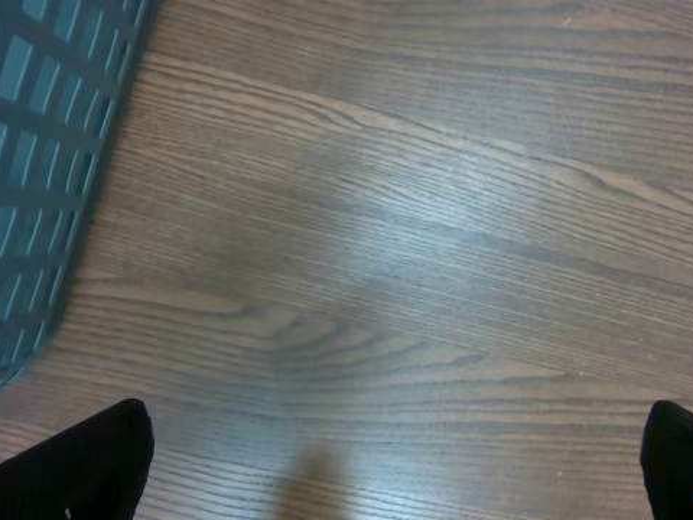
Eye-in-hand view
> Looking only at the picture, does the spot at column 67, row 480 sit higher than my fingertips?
No.
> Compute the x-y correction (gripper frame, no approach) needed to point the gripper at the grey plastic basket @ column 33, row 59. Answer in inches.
Move the gripper 6.1 inches left and 2.4 inches up.
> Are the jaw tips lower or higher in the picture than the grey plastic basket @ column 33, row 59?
In the picture, the jaw tips appear lower than the grey plastic basket @ column 33, row 59.
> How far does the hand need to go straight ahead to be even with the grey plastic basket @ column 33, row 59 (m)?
The grey plastic basket @ column 33, row 59: 0.149 metres.
